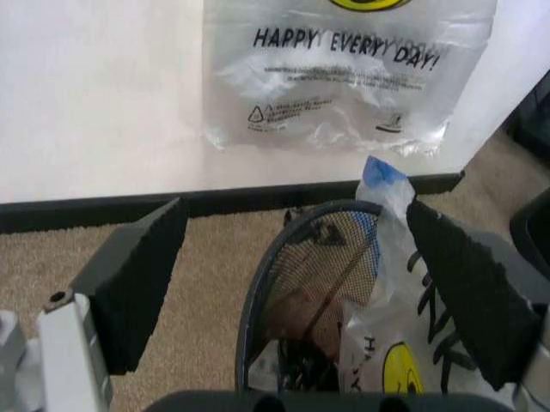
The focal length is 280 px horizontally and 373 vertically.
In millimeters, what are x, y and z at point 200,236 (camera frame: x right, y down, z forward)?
(-133, 40, 498)

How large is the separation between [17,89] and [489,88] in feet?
2.319

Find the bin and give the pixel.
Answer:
(296, 284)

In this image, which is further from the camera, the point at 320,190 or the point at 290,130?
the point at 320,190

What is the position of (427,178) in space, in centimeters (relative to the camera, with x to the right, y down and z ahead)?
(36.1, -4.9, 66.2)

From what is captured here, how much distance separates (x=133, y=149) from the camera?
38.5 cm

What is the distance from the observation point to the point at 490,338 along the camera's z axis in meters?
0.079

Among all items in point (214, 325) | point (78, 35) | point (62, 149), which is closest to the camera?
point (78, 35)

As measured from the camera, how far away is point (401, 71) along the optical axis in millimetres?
330

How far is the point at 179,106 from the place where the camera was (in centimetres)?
35.9

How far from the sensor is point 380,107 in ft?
1.150

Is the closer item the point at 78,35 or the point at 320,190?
the point at 78,35

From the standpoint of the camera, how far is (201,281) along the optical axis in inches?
18.27

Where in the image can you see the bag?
(390, 348)

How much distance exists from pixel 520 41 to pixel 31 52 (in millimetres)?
671

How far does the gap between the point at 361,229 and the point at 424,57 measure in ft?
0.581

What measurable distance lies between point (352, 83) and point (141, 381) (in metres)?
0.404

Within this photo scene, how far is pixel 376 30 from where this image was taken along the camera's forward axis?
1.004ft

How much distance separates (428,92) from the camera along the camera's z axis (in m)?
0.349
